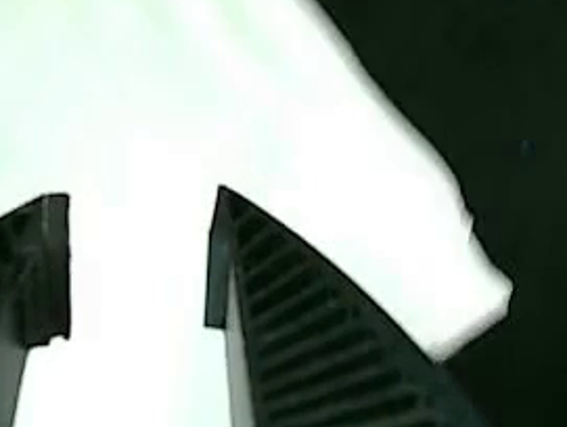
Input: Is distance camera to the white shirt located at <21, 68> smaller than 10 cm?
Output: No
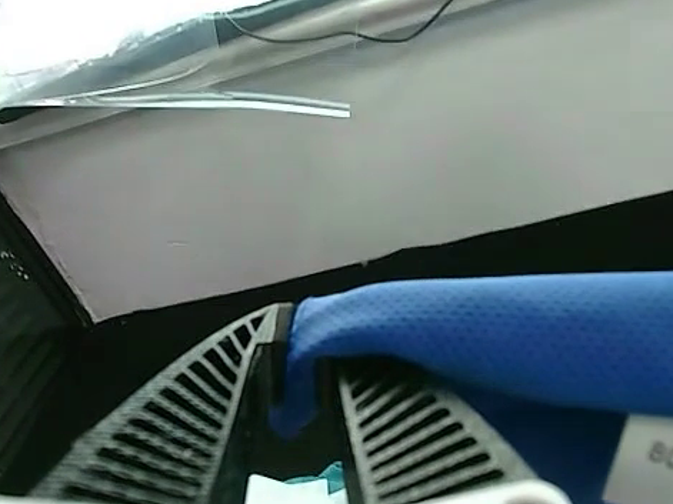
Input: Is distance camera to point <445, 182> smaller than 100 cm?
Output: Yes
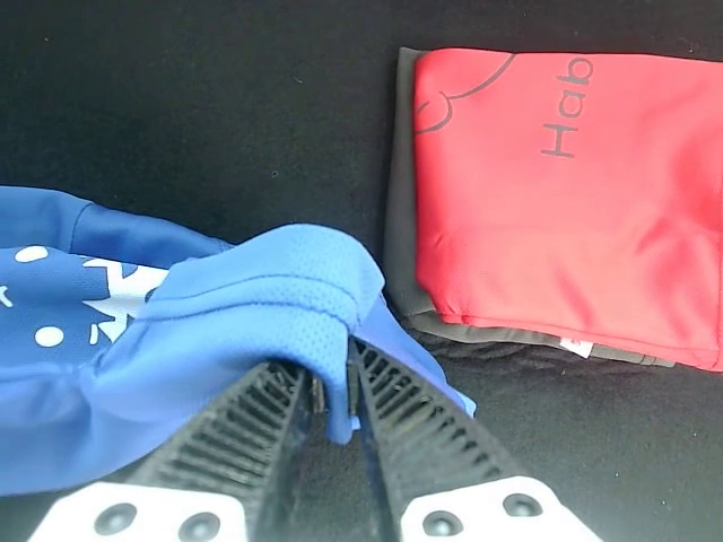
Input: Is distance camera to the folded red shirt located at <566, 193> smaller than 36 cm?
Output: Yes
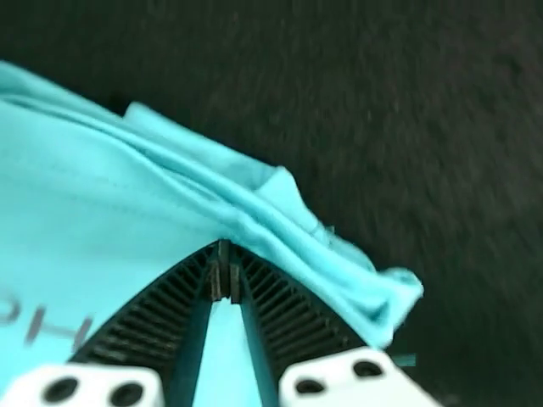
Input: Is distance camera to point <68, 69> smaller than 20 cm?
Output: Yes
